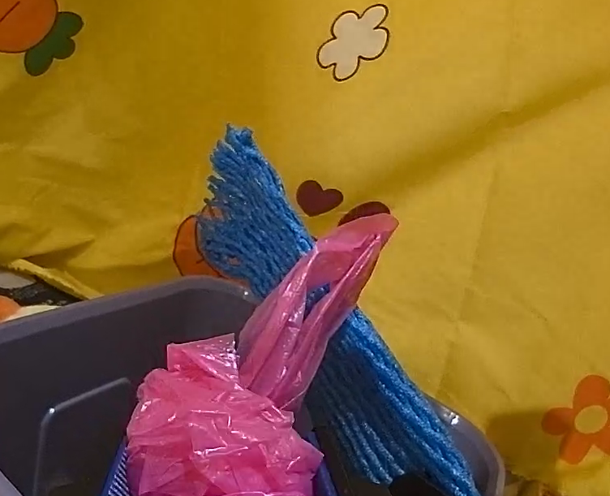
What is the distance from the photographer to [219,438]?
0.097 metres

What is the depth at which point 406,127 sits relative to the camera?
14.08 inches

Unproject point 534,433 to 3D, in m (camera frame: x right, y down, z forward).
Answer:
(0.201, 0.146, 0.365)

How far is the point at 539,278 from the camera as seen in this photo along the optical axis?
13.79 inches

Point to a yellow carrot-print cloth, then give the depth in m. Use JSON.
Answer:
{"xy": [226, 10], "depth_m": 0.409}

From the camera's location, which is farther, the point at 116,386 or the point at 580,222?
the point at 580,222

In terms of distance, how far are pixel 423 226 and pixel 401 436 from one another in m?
0.259

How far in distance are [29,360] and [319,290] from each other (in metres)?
0.165

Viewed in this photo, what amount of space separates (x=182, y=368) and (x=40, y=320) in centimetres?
13.2

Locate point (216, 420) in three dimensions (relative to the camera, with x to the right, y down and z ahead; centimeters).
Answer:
(-1.9, 3.7, 10.1)

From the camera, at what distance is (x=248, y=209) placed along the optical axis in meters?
0.175

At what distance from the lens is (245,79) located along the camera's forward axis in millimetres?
411

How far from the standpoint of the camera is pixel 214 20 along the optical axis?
41.5 centimetres

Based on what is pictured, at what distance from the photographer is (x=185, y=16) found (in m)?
0.419

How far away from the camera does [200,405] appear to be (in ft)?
0.342

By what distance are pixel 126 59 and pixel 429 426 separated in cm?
42.3

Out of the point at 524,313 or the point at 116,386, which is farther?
the point at 524,313

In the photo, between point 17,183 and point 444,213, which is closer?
point 444,213
